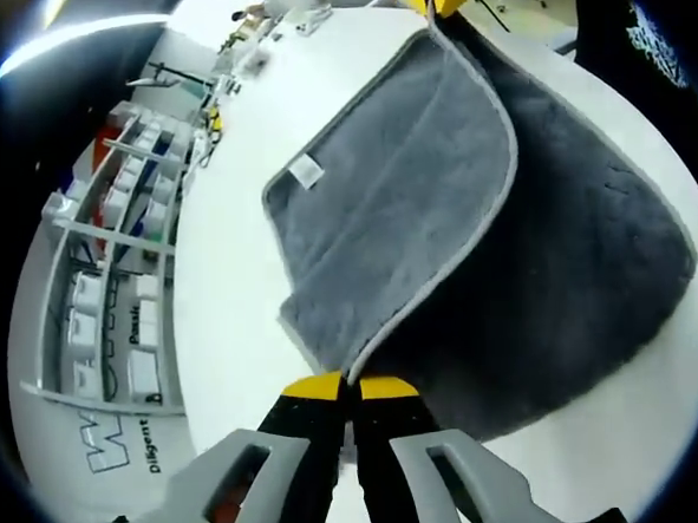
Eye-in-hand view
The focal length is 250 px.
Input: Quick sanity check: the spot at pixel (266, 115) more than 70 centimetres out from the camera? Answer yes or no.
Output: No
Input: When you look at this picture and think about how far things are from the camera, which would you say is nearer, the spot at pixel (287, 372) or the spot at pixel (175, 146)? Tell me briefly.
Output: That's the spot at pixel (287, 372).
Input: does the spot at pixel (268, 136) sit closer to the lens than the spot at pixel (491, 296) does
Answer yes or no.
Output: No
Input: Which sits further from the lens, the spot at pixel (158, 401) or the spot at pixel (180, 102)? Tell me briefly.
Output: It would be the spot at pixel (180, 102).
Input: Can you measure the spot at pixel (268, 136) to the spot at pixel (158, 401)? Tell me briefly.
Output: Just about 215.6 centimetres.
